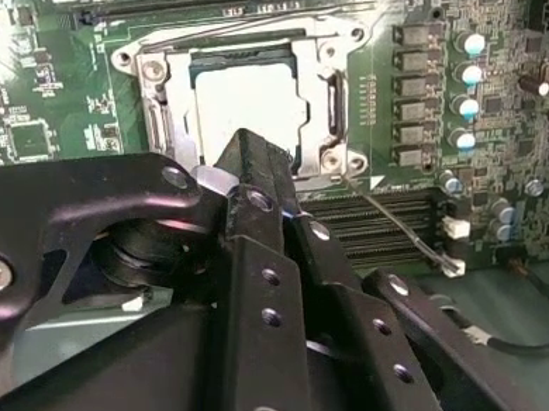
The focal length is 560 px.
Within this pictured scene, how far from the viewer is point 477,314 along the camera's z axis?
10.31 inches

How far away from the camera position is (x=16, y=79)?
218 mm

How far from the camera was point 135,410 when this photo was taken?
0.07 metres

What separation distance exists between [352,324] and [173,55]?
0.499 feet

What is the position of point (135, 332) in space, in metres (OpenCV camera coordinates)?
(-0.021, 0.019, 0.081)

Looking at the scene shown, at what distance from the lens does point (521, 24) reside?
0.776 feet

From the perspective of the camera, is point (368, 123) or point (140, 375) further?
point (368, 123)

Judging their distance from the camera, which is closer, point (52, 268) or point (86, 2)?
point (52, 268)

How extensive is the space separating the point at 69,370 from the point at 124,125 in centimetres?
17.6

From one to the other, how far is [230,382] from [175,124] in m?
0.17

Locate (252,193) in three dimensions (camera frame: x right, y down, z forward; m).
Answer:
(-0.005, -0.003, 0.133)

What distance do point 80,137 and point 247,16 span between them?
0.09 meters

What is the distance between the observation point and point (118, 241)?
0.11 metres

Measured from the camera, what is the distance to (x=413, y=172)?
0.26 meters

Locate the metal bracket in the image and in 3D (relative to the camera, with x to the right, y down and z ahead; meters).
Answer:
(156,97), at (-0.049, -0.045, 0.226)

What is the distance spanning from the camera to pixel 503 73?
245 millimetres

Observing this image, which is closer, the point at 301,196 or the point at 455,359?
the point at 455,359

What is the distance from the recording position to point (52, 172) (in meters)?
0.10
